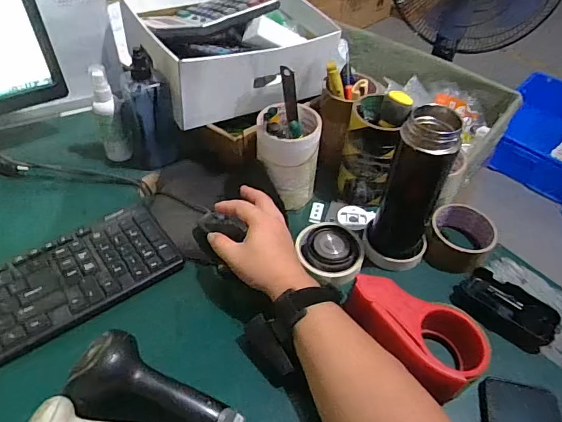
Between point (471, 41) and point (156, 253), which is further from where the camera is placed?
point (471, 41)

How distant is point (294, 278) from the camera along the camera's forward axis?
1.483 ft

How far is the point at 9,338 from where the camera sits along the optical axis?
45.5cm

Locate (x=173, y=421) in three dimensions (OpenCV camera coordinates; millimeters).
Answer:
(-96, 187, 385)

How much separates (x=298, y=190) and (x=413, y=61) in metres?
0.593

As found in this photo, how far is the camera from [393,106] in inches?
21.79

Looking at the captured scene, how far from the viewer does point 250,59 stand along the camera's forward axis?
0.588 metres

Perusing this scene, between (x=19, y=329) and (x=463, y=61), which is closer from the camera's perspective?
(x=19, y=329)

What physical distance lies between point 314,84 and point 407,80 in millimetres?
422

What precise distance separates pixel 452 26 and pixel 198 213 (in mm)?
888

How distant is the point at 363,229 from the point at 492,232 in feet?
0.544

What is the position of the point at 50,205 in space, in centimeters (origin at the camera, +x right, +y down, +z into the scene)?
(-32.6, -0.8, 61.7)

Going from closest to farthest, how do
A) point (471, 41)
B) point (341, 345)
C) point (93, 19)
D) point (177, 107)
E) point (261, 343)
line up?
1. point (341, 345)
2. point (261, 343)
3. point (177, 107)
4. point (93, 19)
5. point (471, 41)

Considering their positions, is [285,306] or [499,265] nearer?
[285,306]

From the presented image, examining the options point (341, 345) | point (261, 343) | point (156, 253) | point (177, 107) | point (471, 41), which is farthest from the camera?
point (471, 41)

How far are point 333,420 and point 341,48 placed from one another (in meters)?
0.926

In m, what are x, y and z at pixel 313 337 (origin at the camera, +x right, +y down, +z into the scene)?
(0.031, 0.120, 0.408)

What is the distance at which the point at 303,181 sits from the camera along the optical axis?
23.57 inches

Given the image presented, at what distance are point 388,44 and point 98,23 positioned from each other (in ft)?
2.262

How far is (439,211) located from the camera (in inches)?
23.51

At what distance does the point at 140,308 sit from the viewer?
500mm

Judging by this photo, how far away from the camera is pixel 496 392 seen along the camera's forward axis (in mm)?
436

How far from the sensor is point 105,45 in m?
0.749
